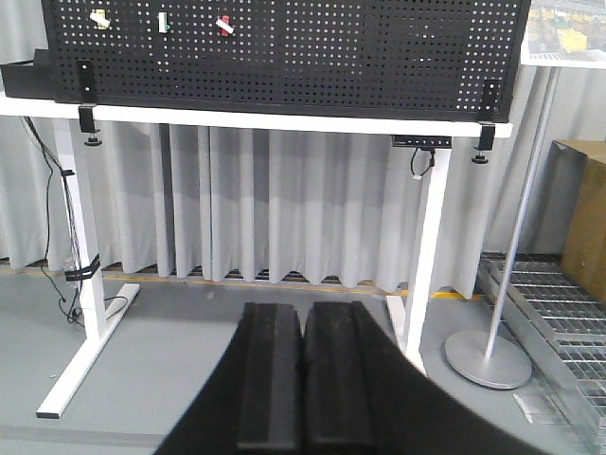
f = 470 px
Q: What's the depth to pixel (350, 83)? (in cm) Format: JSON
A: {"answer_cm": 101}
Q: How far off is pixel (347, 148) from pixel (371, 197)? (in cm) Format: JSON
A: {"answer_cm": 23}
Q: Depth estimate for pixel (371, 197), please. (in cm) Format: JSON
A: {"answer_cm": 187}
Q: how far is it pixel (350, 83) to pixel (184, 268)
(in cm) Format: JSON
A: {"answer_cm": 123}
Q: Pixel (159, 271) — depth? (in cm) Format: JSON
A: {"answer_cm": 197}
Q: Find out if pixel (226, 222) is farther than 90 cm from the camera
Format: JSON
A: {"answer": true}
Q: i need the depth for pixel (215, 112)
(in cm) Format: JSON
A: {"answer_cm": 103}
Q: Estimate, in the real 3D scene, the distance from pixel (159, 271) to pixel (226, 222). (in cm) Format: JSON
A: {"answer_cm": 36}
